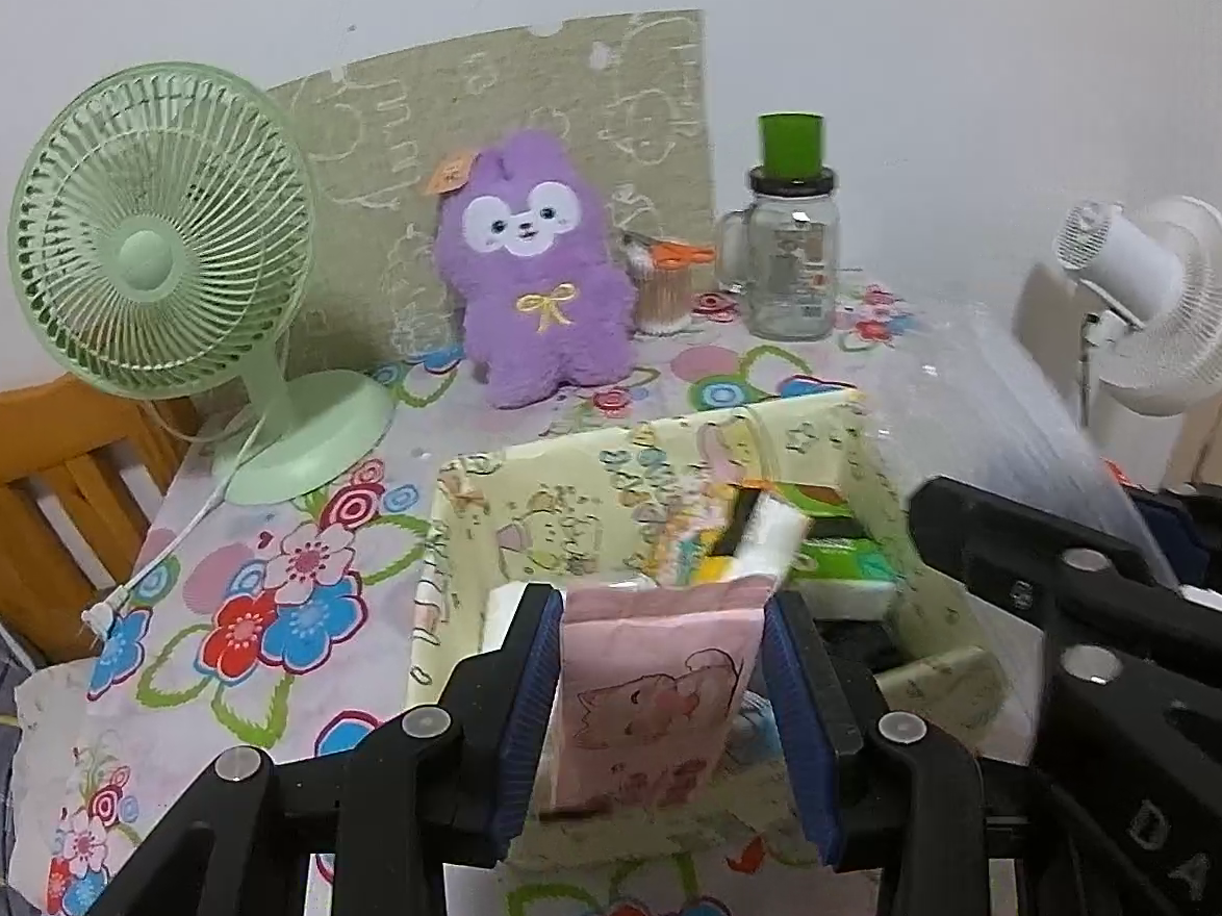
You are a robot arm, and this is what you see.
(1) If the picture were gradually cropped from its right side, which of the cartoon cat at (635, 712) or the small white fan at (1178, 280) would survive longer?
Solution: the cartoon cat
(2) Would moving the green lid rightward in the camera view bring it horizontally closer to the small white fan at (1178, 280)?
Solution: yes
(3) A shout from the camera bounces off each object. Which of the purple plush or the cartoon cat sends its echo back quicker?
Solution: the cartoon cat
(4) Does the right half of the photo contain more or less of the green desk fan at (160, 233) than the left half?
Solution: less
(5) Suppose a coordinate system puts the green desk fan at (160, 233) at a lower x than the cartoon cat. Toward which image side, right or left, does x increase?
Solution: right
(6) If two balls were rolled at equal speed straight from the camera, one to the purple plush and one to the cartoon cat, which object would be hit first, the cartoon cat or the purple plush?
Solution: the cartoon cat
